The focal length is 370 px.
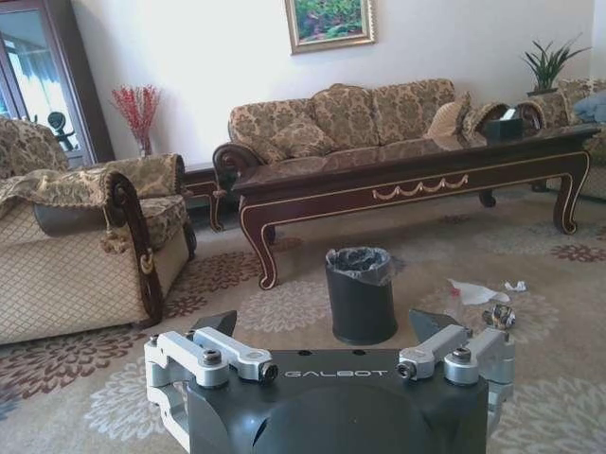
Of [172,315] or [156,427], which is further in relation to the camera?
[172,315]

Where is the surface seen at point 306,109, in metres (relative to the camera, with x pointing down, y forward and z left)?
(-1.091, 3.291, -0.011)

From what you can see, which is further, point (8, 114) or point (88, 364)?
point (8, 114)

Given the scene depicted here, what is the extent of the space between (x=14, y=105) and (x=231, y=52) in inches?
71.12

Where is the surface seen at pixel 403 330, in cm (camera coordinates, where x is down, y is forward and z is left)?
(33.3, 127.2, -33.6)

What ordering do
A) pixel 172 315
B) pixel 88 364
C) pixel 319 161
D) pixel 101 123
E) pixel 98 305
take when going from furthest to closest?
pixel 101 123, pixel 319 161, pixel 172 315, pixel 98 305, pixel 88 364

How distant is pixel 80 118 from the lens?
3.004m

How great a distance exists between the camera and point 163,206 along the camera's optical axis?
1.792 m

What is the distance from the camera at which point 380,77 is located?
11.702 feet

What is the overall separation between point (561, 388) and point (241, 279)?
141.4 cm

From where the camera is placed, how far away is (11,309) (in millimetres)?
1444

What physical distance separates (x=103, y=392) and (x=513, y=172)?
1890 millimetres

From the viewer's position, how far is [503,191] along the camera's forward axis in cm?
280.7

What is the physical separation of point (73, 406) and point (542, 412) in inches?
50.90

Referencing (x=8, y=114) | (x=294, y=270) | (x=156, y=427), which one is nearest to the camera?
(x=156, y=427)

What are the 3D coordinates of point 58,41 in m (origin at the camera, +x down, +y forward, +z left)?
(-1.480, 2.851, 1.902)

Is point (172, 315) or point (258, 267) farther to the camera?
point (258, 267)

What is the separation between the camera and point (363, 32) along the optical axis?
344.0cm

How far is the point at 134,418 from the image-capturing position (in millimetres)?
1045

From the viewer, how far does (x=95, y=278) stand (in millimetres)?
1461

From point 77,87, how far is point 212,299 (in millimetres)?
2386

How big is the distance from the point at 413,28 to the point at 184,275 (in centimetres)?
307.0

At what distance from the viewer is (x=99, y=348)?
4.759 feet
